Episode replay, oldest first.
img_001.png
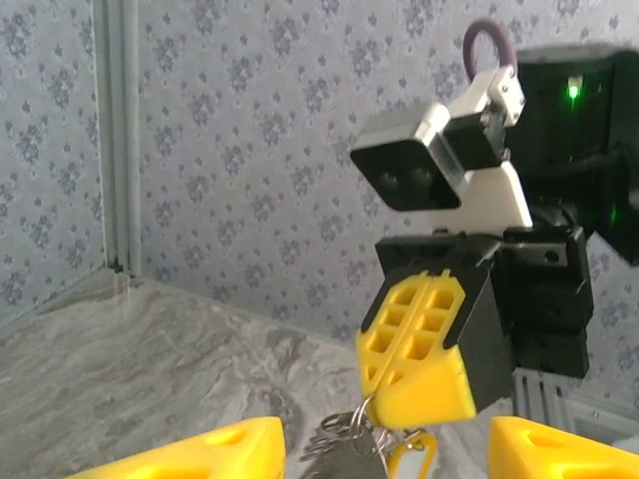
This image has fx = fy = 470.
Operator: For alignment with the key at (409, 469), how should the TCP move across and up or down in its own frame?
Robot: 0.4 inches to the right, 3.8 inches down
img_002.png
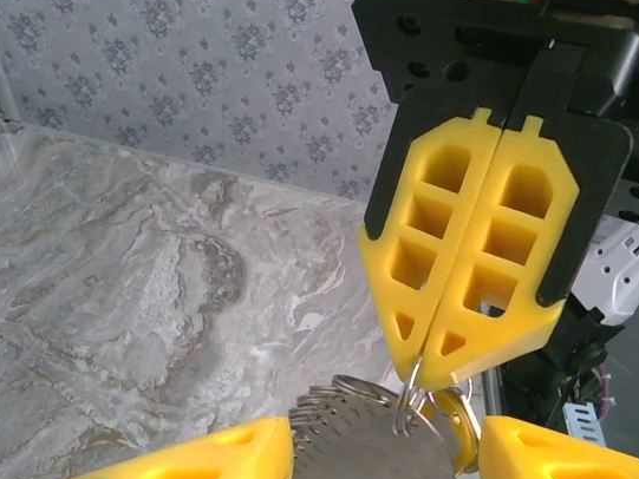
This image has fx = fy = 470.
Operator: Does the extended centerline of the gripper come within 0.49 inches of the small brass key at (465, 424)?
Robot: no
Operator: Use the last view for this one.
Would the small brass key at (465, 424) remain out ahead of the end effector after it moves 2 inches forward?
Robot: no
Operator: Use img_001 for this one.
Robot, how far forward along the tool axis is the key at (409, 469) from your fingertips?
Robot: about 3.1 inches
